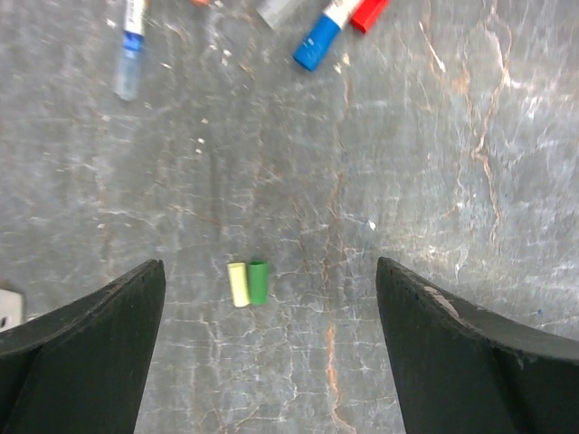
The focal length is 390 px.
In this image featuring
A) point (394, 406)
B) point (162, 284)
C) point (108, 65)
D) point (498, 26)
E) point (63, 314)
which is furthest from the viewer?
point (394, 406)

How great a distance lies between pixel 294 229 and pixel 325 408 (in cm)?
14.2

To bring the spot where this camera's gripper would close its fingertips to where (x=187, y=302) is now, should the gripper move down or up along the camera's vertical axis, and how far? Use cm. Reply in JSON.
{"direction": "down", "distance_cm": 4.6}

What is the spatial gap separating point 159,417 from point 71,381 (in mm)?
277

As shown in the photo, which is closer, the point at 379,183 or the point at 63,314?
the point at 63,314

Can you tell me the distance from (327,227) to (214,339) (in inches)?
4.84

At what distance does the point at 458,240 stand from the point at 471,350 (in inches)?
8.11

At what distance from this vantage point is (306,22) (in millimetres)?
251

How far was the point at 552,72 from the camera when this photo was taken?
0.802ft

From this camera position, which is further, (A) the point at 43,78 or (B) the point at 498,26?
(A) the point at 43,78

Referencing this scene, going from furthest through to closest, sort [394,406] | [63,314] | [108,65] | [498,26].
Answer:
[394,406] > [108,65] > [498,26] > [63,314]

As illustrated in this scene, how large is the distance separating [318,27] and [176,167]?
13.2 centimetres

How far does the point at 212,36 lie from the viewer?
0.258m

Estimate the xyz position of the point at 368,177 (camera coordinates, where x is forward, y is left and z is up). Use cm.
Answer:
(26.6, -5.3, 2.6)

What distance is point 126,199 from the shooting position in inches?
11.15

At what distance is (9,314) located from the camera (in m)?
0.288

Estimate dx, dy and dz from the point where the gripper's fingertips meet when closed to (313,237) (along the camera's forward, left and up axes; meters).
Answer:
(0.127, -0.025, 0.005)

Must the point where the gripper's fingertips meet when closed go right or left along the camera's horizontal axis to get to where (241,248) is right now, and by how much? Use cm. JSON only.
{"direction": "left", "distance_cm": 2.7}

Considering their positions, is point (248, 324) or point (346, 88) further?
point (248, 324)

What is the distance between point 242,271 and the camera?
28.1 centimetres

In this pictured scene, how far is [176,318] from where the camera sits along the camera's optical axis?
29.7 cm

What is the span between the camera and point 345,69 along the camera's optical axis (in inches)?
10.01

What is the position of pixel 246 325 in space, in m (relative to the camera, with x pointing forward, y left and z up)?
(0.293, 0.033, -0.081)

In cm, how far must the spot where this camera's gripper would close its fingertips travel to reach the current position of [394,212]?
14.5

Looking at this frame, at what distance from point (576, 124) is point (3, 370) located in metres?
0.304

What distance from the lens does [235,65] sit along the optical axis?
260 mm

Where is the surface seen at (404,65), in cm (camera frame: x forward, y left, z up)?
(25.1, -7.3, 9.6)
